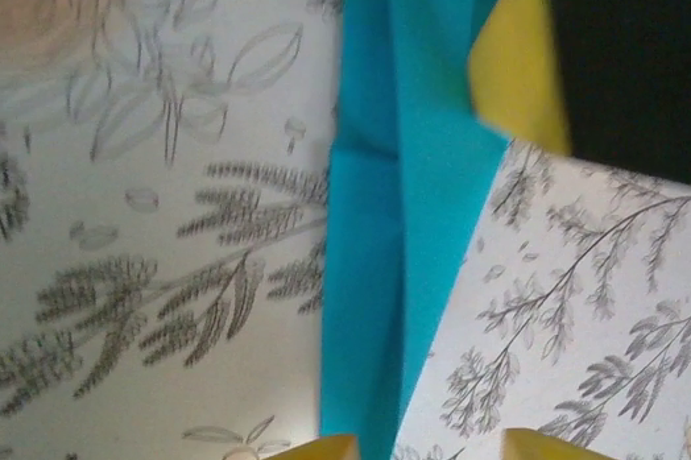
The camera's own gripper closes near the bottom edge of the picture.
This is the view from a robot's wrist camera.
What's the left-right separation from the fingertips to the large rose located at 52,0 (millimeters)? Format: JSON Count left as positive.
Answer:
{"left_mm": 66}
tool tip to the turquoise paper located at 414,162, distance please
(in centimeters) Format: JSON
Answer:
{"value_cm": 6.8}
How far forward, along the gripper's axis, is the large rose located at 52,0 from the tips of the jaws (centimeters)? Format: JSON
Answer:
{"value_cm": 3.0}
